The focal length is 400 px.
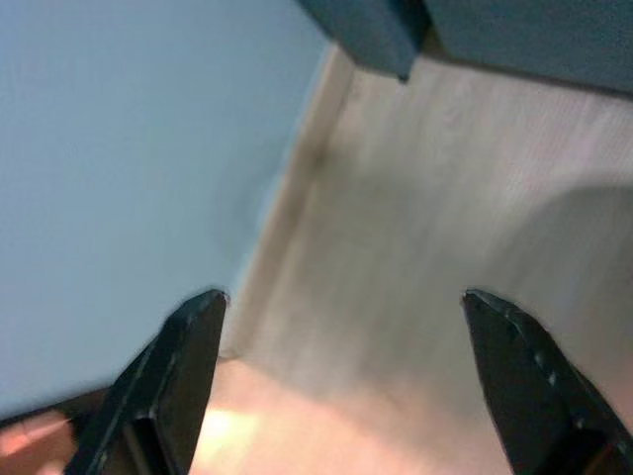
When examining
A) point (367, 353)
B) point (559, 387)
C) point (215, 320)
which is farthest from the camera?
point (367, 353)

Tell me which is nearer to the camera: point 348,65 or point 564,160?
point 564,160

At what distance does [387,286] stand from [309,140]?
215 mm

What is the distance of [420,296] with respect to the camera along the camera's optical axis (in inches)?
19.36

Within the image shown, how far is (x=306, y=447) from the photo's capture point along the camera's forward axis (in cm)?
54.3

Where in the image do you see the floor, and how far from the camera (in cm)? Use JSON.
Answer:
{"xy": [415, 248], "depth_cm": 50.1}

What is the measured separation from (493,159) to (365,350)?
28.0 centimetres

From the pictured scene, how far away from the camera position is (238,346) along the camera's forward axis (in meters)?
0.60

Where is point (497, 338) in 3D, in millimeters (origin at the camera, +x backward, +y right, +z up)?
(-91, 40, -23)

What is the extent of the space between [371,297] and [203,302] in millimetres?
443

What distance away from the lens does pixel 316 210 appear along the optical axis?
0.57 metres

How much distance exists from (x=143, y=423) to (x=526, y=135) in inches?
19.26

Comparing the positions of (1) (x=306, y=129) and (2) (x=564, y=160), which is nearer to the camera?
(2) (x=564, y=160)

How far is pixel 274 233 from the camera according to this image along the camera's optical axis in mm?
543

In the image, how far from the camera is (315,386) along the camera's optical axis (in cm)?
54.6

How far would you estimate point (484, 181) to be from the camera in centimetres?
46.9

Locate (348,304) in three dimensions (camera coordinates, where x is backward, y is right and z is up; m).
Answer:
(-0.537, 0.039, -0.090)

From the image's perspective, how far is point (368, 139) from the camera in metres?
0.55
